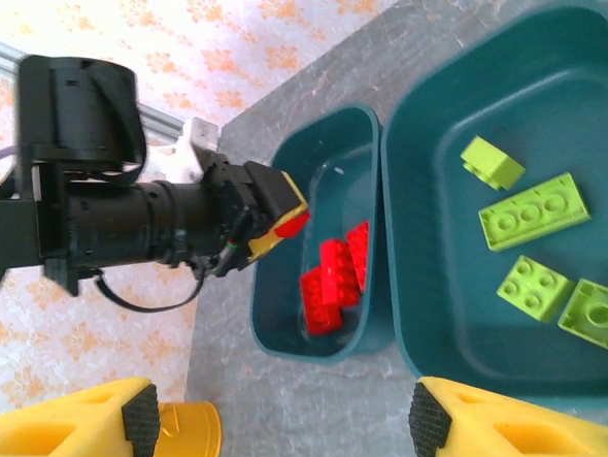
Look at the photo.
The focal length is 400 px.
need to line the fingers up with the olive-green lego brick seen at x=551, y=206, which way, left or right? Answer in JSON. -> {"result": "right"}
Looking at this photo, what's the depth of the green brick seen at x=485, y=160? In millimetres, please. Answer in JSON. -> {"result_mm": 295}
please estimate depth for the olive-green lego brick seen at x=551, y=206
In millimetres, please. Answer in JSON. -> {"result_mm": 273}
